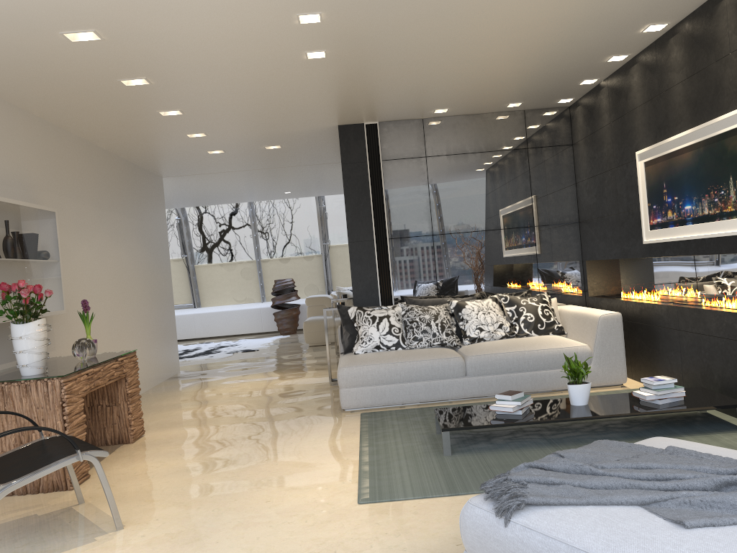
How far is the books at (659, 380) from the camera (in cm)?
441.6
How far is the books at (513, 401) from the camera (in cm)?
446.1
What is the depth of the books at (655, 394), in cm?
440.9
